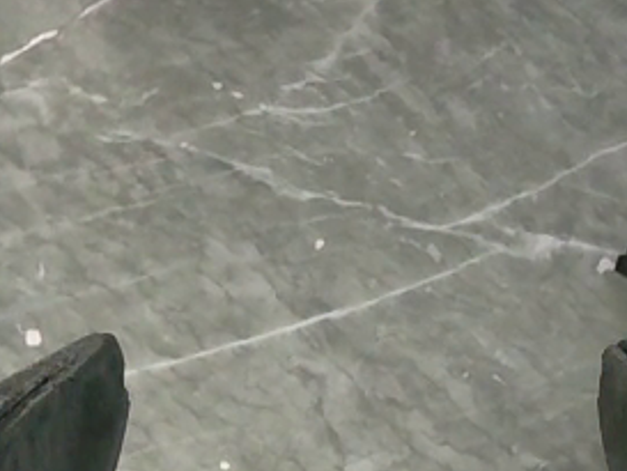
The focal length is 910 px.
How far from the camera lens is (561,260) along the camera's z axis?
432 mm

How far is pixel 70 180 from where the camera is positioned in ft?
1.380

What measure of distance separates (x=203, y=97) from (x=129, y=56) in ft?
0.134

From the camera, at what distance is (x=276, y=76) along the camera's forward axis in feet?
1.473

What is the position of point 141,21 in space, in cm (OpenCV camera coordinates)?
(-8.3, -10.4, 45.1)

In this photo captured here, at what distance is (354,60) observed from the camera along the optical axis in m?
0.456

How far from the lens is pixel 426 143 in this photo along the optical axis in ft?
1.460

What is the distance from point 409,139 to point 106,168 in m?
0.144

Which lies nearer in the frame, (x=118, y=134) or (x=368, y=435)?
(x=368, y=435)

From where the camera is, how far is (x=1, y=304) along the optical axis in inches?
15.71

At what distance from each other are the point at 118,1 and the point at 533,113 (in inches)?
8.45

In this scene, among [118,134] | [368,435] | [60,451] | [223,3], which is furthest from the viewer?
[223,3]

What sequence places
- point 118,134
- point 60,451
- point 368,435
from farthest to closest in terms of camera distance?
1. point 118,134
2. point 368,435
3. point 60,451

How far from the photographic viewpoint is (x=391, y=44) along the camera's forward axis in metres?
0.462

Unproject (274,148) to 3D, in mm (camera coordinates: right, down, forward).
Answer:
(-18, -42, 436)

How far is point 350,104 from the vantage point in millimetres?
448

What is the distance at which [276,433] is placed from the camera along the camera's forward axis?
1.286 ft

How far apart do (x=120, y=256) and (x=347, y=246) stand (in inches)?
4.03

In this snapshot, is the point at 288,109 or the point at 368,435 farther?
the point at 288,109

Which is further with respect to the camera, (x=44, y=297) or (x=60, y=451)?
(x=44, y=297)

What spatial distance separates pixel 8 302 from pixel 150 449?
0.290 ft

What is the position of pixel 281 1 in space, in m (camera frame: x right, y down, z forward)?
(-0.016, -0.119, 0.463)

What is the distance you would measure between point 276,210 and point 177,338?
0.246ft
